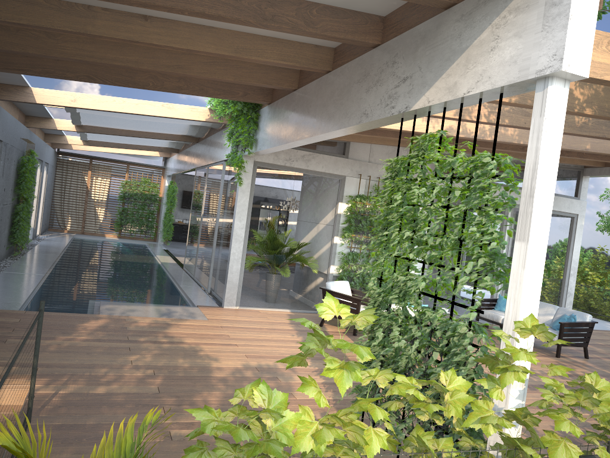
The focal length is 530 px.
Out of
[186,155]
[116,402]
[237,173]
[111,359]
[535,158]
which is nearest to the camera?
[535,158]

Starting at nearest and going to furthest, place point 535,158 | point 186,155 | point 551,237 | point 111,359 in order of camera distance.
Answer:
1. point 535,158
2. point 111,359
3. point 551,237
4. point 186,155

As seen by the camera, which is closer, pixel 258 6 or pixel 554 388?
pixel 554 388

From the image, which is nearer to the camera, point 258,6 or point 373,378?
point 373,378

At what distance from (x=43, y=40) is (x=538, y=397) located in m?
7.01

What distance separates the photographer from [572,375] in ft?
25.1

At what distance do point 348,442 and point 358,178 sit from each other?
26.7 ft

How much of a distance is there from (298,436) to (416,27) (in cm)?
347

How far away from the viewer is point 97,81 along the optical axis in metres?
7.15

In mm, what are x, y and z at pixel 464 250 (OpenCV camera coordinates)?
(1058, 140, 3495)

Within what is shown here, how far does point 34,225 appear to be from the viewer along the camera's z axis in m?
16.4

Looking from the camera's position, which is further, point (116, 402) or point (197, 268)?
point (197, 268)

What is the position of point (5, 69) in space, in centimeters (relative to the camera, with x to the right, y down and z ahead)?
(-384, -204, 676)

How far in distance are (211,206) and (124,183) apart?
11.0 meters

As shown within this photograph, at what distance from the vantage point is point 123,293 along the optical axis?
32.8ft

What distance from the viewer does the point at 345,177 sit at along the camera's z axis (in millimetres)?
10010

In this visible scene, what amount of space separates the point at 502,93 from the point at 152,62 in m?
4.38

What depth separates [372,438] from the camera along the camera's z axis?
2022 millimetres

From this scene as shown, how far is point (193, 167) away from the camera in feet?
47.8

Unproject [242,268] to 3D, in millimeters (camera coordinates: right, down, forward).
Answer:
(-1111, 696, 9425)

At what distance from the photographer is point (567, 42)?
278 centimetres

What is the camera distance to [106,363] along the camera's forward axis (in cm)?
549

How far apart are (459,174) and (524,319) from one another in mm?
1301
